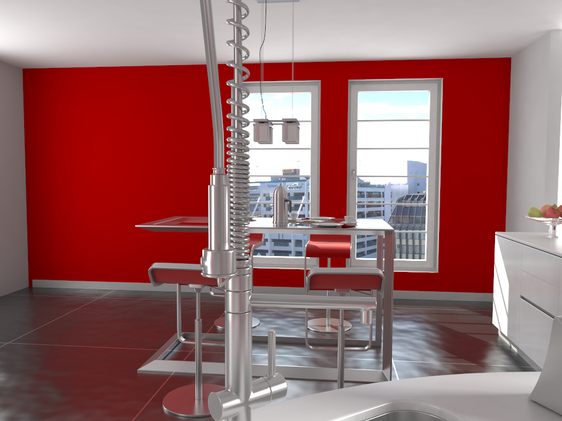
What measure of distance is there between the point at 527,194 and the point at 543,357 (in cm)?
198

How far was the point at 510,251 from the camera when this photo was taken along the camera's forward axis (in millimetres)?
3727

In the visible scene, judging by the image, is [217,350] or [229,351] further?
[217,350]

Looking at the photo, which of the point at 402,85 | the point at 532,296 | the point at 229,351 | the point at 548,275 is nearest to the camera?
the point at 229,351

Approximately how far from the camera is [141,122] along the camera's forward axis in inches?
220

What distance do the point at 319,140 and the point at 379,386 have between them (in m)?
4.65

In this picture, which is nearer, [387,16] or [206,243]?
[387,16]

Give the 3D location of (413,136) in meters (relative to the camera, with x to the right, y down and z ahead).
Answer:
(1.47, -0.82, 5.39)

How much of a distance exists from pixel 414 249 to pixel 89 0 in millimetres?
3983

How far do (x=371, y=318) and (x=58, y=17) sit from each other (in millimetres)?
4092

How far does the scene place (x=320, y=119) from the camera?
5.49 metres

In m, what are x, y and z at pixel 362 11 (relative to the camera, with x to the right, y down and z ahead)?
(0.62, -1.53, 3.73)

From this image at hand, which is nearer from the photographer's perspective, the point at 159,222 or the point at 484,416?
the point at 484,416

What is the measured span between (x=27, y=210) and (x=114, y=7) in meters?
3.20

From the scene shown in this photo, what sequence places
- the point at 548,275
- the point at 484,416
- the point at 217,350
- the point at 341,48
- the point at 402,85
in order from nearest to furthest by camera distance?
the point at 484,416, the point at 548,275, the point at 217,350, the point at 341,48, the point at 402,85

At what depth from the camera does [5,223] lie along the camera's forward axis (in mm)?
5456

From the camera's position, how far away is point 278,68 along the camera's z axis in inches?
212

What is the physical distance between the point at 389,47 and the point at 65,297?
4324mm

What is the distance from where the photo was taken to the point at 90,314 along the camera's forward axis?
4.68 meters

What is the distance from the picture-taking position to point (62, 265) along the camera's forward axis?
229 inches

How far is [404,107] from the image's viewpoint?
5.37 m

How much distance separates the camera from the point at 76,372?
3.29m

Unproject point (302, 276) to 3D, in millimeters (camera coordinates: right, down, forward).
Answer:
(239, 741, 5500)
